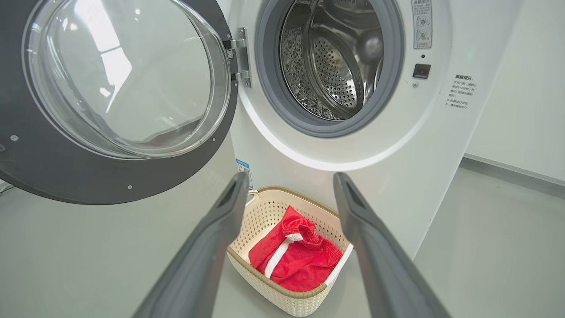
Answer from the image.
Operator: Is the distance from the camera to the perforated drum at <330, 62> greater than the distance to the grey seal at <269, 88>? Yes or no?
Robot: yes
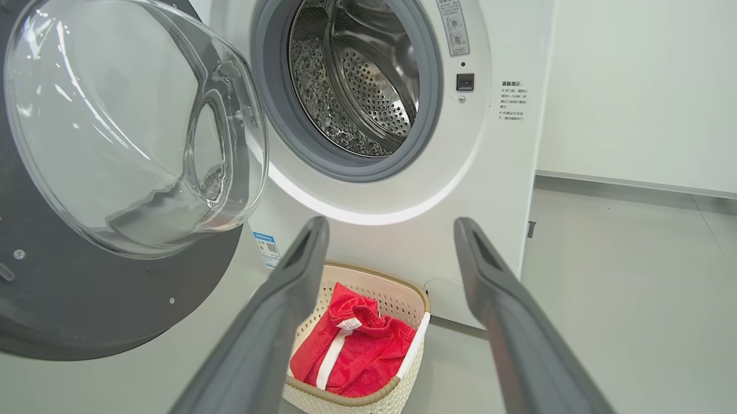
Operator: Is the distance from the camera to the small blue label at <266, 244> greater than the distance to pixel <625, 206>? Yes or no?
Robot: no
